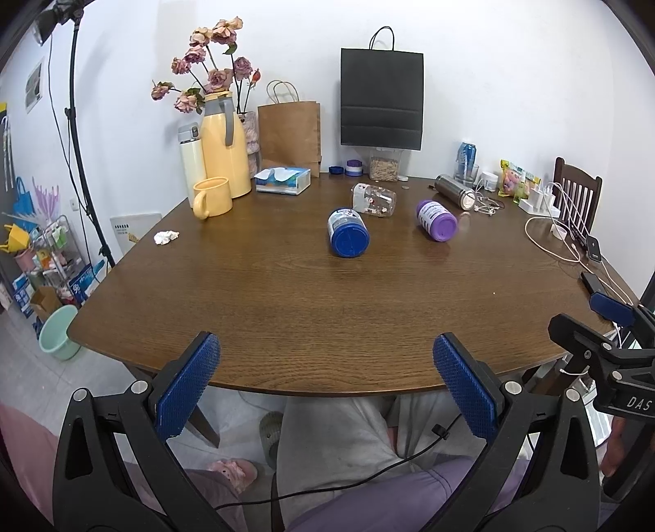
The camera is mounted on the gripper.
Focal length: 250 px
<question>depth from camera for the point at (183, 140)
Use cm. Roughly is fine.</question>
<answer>The camera is 52 cm from the point at (183, 140).</answer>
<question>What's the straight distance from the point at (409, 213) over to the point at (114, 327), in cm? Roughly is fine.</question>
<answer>64 cm or so.</answer>
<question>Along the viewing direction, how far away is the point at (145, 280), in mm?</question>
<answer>Depth: 361 mm.</answer>
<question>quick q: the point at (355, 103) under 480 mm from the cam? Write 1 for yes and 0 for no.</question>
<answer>0</answer>
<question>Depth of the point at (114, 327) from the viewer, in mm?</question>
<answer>Looks like 266 mm.</answer>
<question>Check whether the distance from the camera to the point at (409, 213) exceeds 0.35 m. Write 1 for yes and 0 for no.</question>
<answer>1</answer>
